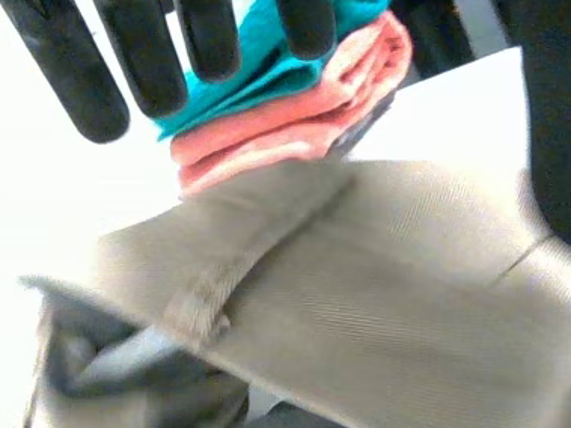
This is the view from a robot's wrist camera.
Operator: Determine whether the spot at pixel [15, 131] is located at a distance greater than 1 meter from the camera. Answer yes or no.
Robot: No.
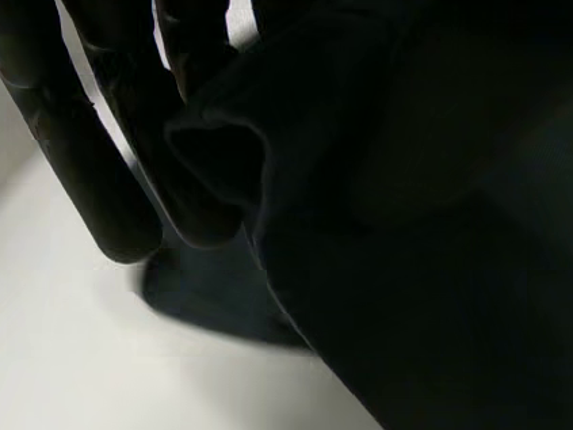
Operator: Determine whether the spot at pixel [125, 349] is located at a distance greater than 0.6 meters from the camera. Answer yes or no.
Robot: No.
